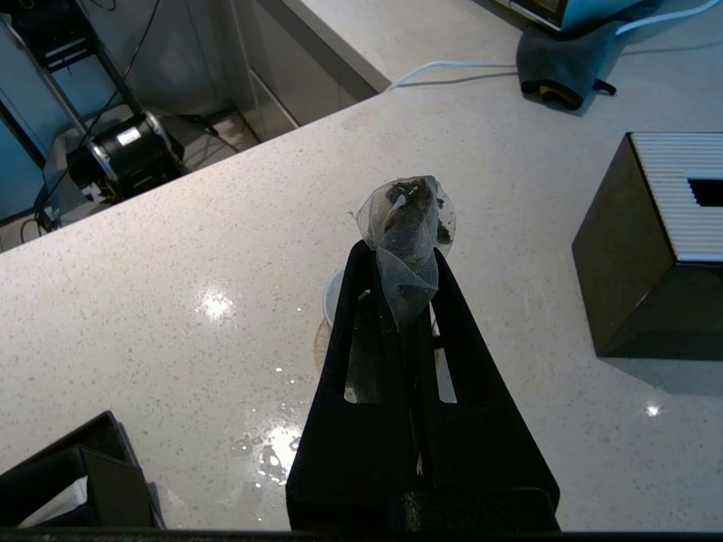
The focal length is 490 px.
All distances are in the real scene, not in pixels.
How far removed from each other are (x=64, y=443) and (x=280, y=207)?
317 mm

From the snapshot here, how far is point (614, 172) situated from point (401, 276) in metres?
0.374

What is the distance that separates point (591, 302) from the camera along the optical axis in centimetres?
46.6

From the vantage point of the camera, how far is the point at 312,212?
567 millimetres

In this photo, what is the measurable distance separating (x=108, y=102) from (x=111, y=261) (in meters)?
0.992

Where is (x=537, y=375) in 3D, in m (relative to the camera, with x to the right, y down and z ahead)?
(0.162, 0.096, 0.448)

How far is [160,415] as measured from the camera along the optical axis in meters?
0.435

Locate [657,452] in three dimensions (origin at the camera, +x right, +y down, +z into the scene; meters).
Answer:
(0.247, 0.151, 0.405)

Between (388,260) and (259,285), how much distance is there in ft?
1.344

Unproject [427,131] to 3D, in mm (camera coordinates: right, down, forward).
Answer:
(87, -181, 640)

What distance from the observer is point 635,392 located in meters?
0.436

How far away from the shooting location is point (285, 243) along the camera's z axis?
542 millimetres

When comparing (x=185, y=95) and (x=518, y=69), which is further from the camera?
(x=185, y=95)

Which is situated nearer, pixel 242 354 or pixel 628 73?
pixel 242 354

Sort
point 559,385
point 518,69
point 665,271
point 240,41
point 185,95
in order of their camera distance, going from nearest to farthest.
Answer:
point 665,271 < point 559,385 < point 518,69 < point 240,41 < point 185,95

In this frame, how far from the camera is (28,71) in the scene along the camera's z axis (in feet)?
4.441

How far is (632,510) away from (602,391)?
98 mm

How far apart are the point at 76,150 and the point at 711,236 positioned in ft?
4.766

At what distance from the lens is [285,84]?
114.5cm

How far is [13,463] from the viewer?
0.413 m

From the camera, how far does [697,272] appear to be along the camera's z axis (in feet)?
1.081

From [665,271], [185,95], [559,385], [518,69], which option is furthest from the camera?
[185,95]

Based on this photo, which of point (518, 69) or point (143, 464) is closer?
point (143, 464)
